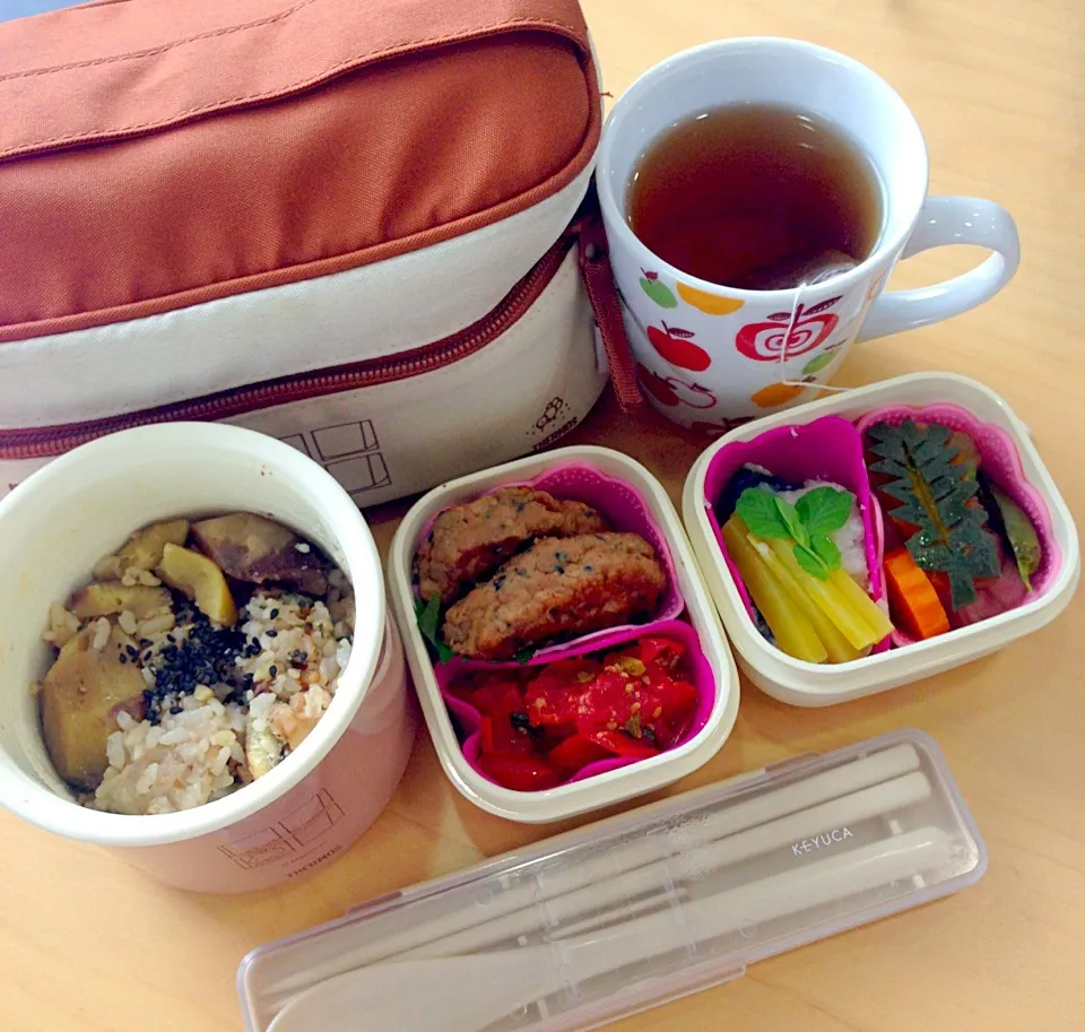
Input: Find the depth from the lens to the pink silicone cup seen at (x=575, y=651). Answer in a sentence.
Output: Along the camera's viewing axis, the pink silicone cup seen at (x=575, y=651) is 16.2 inches out.
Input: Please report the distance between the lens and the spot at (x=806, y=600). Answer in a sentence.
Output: From the viewpoint of this photo, the spot at (x=806, y=600) is 16.5 inches away.
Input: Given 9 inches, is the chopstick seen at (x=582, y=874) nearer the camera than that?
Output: no
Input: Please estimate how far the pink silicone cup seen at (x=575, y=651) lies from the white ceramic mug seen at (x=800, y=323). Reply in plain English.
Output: Straight-line distance, the pink silicone cup seen at (x=575, y=651) to the white ceramic mug seen at (x=800, y=323): 4.1 inches.
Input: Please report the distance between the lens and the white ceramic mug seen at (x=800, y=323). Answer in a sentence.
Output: Looking through the camera, the white ceramic mug seen at (x=800, y=323) is about 15.4 inches away.
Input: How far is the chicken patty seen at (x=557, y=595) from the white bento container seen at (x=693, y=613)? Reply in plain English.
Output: Straight-line distance, the chicken patty seen at (x=557, y=595) to the white bento container seen at (x=693, y=613): 1.6 inches.
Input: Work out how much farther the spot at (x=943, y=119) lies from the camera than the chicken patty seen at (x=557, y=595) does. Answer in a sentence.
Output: The distance from the camera to the spot at (x=943, y=119) exceeds that to the chicken patty seen at (x=557, y=595) by 3.6 inches.
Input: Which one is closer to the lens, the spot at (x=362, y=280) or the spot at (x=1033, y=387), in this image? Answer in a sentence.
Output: In the depth comparison of the spot at (x=362, y=280) and the spot at (x=1033, y=387), the closer one is the spot at (x=362, y=280).
